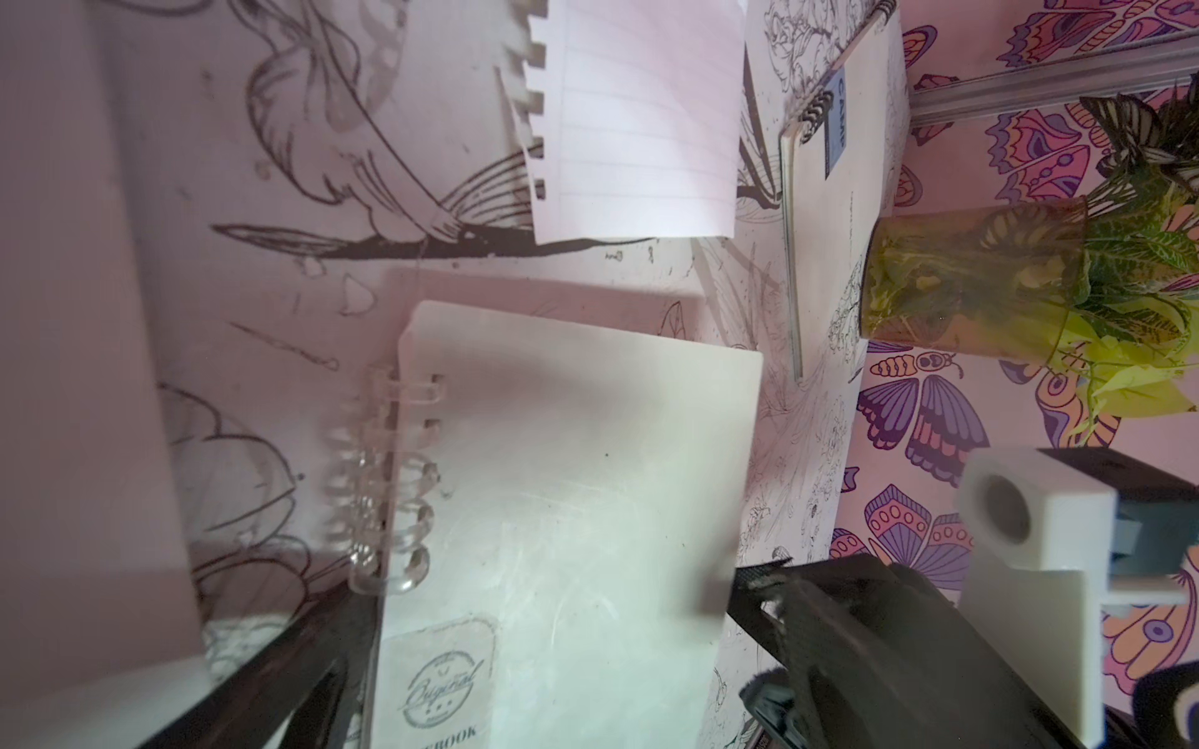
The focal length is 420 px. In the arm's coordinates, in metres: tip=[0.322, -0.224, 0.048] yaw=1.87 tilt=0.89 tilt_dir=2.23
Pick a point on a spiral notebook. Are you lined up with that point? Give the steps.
Spiral notebook: at (556, 510)
Spot straight below the gripper: (501, 553)
Offset right in the image ≈ 0.017 m
Offset up in the image ≈ 0.005 m
Image right, in the arm's axes = (cos(yaw), sin(yaw)) = (cos(1.87), sin(1.87)) = (-0.295, 0.956)
Image up, in the arm's axes = (-sin(yaw), cos(yaw)) = (-0.956, -0.295)
Move = offset right · image right + offset up · image up = 0.017 · (-0.295, 0.956) + 0.005 · (-0.956, -0.295) = (-0.010, 0.015) m
Goal = tip + move = (0.322, -0.224) + (-0.010, 0.015) = (0.312, -0.209) m
Length of the move = √((-0.010)² + 0.015²) = 0.018 m
Lined up (within 0.02 m)? 0.018 < 0.02, so yes
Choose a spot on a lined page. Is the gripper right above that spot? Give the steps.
Lined page: at (634, 126)
Spot straight below the gripper: (501, 553)
Offset right in the image ≈ 0.060 m
Offset up in the image ≈ 0.112 m
Image right, in the arm's axes = (cos(yaw), sin(yaw)) = (cos(1.87), sin(1.87)) = (-0.295, 0.956)
Image up, in the arm's axes = (-sin(yaw), cos(yaw)) = (-0.956, -0.295)
Move = offset right · image right + offset up · image up = 0.060 · (-0.295, 0.956) + 0.112 · (-0.956, -0.295) = (-0.125, 0.024) m
Goal = tip + move = (0.322, -0.224) + (-0.125, 0.024) = (0.197, -0.200) m
Length of the move = √((-0.125)² + 0.024²) = 0.127 m
Lined up (within 0.02 m)? 0.127 ≥ 0.02, so no
